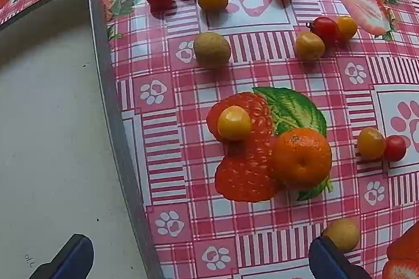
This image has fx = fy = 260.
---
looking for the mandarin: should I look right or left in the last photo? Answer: right
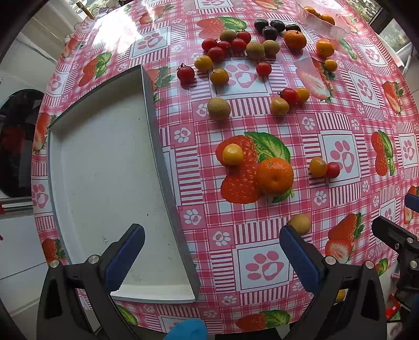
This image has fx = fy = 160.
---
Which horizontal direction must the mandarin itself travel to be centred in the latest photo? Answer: left
